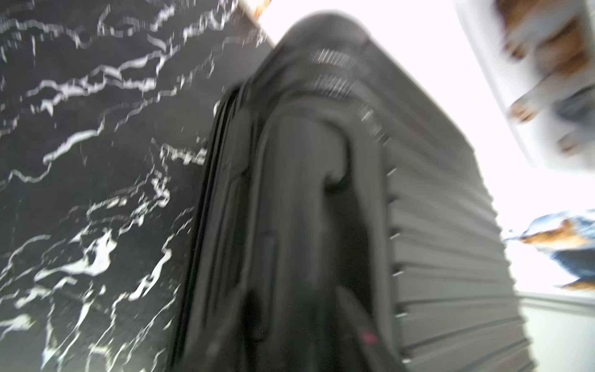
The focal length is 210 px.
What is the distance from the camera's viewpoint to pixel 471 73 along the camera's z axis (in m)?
0.357

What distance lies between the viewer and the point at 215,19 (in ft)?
1.131

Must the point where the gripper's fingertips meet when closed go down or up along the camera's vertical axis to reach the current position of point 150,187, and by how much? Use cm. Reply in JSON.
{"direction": "up", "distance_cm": 4.4}

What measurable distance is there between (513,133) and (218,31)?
558 millimetres

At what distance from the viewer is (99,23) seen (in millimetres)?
249

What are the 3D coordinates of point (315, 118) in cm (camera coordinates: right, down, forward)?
(1.2, -3.2, 11.2)

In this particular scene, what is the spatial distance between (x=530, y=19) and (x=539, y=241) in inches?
19.43

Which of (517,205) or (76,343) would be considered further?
(517,205)

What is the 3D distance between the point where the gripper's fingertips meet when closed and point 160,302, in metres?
0.206

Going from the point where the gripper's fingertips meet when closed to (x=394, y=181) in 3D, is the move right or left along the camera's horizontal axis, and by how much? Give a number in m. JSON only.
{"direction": "right", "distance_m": 0.069}

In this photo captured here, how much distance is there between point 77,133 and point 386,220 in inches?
11.93

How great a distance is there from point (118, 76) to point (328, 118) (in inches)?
10.87

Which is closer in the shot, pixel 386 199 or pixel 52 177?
pixel 386 199

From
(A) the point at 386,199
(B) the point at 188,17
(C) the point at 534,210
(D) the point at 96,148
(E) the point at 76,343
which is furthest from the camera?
(C) the point at 534,210

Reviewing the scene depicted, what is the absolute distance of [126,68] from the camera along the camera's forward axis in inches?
10.06

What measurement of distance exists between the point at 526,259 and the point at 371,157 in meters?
0.765

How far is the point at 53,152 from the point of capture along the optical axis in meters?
0.203

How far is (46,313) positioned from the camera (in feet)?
0.587

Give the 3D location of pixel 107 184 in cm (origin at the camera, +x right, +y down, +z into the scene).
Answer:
(-19.6, 0.3, 22.1)

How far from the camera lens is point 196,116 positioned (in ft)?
0.960

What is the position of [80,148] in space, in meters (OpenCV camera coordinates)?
(-0.219, -0.032, 0.215)

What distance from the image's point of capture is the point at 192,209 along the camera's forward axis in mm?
264

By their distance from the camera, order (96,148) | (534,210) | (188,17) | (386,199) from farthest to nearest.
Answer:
(534,210) → (188,17) → (96,148) → (386,199)

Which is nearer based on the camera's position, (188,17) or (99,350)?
(99,350)

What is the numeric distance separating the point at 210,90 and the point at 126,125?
0.396 ft

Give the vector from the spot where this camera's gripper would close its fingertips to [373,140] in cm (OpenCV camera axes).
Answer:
(5.2, -7.5, 3.8)

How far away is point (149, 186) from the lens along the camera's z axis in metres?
0.243
